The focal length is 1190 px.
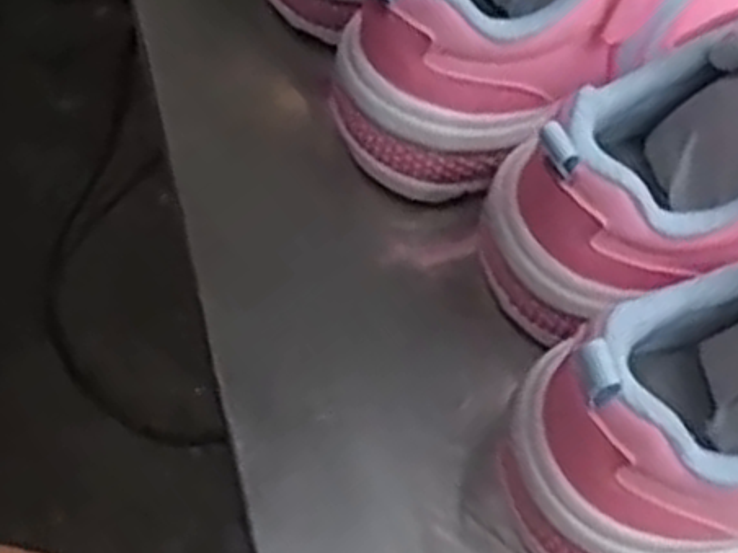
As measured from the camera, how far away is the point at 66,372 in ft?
3.70

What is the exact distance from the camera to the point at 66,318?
3.774ft

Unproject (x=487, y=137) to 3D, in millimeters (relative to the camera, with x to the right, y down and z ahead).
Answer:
(40, -47, 396)

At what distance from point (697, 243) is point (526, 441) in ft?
0.25

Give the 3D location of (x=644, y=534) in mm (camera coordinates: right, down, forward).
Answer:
(76, 70, 332)

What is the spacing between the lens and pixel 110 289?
116.5 centimetres

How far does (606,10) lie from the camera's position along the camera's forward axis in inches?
14.64

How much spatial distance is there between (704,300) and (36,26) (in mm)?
1153

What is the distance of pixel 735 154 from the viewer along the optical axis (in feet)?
1.14

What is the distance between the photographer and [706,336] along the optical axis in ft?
1.16

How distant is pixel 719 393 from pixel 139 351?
0.85 meters

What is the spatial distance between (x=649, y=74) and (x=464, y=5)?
2.38 inches

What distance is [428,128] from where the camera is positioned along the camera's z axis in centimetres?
39.2

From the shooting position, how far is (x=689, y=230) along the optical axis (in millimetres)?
342

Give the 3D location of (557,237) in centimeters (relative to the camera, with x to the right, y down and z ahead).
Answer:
(5.7, -1.2, 35.5)

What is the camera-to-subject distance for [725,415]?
1.128ft

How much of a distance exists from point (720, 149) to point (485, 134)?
0.260 ft
